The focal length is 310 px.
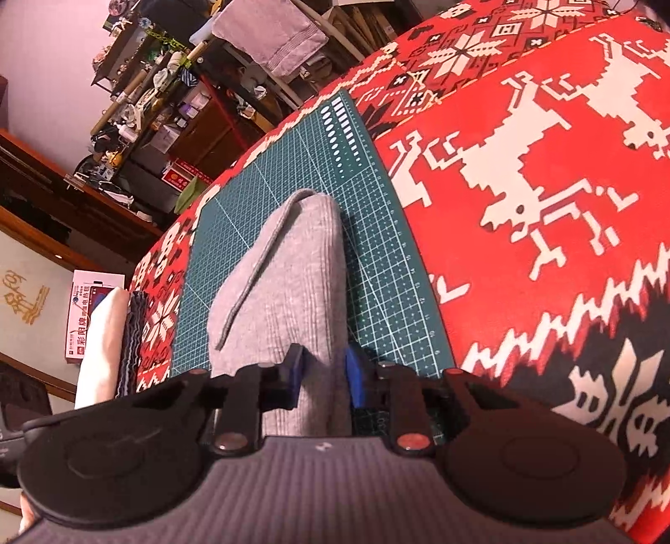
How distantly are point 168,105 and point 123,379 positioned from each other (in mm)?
1772

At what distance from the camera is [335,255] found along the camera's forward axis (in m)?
0.186

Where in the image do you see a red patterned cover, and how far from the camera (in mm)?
(545, 209), 132 mm

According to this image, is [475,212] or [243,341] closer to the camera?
[475,212]

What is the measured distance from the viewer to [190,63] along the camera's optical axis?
1.281m

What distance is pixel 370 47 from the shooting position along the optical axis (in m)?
1.235

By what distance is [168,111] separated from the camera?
1.542 metres

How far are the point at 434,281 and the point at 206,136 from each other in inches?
74.63

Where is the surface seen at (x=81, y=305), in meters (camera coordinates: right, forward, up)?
(-1.357, 1.351, -0.172)

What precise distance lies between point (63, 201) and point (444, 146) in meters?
3.086

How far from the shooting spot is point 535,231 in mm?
132

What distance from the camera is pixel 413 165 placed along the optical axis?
21.3 centimetres

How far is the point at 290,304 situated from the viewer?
0.573 ft

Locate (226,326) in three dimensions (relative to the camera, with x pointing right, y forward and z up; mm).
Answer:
(-65, 202, -35)

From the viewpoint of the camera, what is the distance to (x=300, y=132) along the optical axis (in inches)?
14.63

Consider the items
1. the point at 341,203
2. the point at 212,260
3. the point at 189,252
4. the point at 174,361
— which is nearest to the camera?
the point at 341,203

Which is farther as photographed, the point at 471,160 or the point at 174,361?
the point at 174,361

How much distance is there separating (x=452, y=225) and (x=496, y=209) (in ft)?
0.095
